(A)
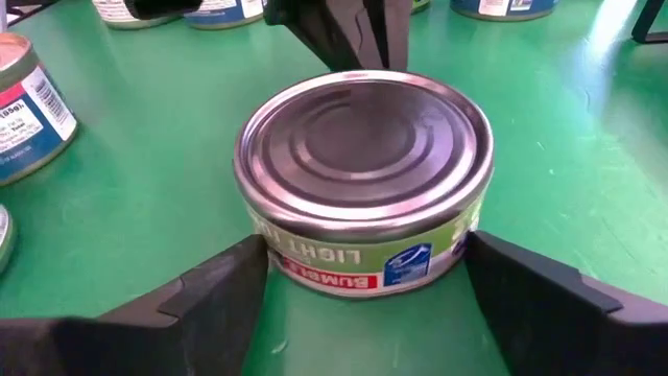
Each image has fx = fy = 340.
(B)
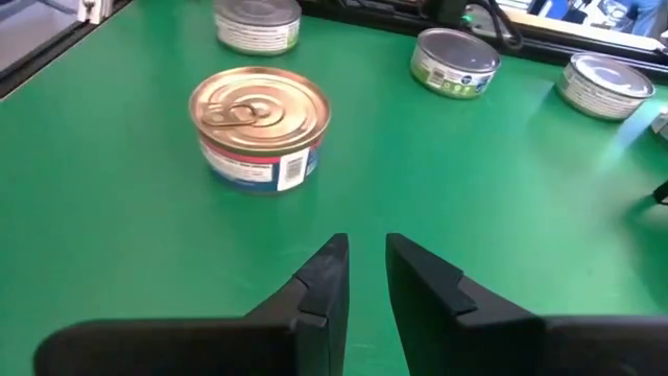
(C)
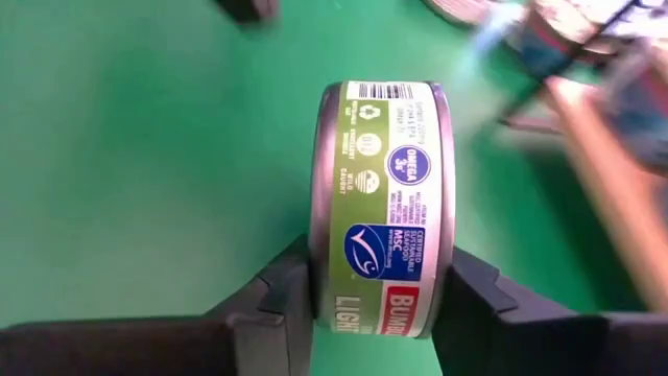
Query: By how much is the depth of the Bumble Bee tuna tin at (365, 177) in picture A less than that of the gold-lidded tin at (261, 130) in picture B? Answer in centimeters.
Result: 10.1 cm
